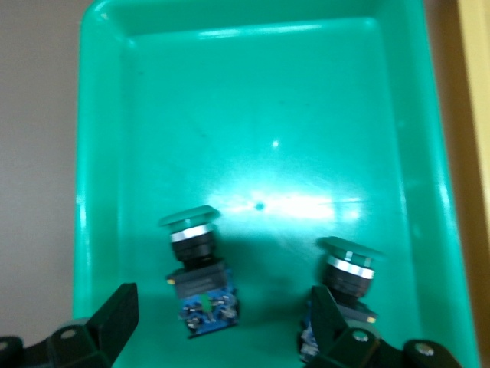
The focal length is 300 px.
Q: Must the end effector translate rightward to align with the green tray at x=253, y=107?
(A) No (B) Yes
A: (B) Yes
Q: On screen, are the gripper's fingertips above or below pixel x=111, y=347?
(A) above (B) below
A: (A) above
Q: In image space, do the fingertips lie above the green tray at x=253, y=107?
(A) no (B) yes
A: (A) no
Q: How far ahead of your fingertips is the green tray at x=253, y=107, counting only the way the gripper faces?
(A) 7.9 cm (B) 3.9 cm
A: (A) 7.9 cm
